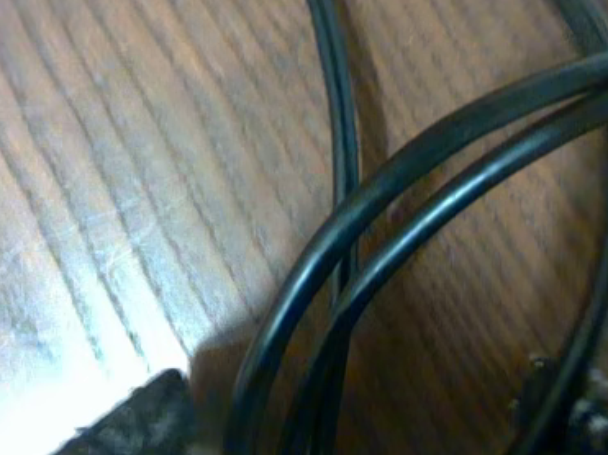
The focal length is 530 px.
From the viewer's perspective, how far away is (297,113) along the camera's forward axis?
10.0 cm

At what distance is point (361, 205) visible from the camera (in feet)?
0.27

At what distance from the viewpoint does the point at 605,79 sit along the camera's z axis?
80 mm

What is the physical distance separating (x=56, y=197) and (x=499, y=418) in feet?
0.30

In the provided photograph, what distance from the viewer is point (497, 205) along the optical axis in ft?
0.31

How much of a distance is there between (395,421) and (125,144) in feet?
0.23

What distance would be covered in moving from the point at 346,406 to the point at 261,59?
6.5cm

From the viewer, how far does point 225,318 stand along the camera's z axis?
0.326ft

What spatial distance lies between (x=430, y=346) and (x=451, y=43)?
0.184 ft

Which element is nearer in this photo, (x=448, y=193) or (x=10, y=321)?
(x=448, y=193)

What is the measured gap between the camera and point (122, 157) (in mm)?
103

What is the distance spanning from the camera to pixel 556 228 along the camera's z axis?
94 mm

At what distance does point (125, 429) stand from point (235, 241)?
0.04 meters

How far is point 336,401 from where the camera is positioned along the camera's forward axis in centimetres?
9.1

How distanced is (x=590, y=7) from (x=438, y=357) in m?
0.07

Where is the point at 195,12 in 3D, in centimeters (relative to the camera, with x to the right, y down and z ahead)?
(-2.0, -4.1, 10.3)

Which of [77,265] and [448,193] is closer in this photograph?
[448,193]

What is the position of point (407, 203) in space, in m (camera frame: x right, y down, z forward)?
(0.019, -0.004, 0.096)

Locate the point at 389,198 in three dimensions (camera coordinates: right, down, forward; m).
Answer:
(0.014, -0.005, 0.083)

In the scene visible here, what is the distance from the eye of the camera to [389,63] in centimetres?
9.8
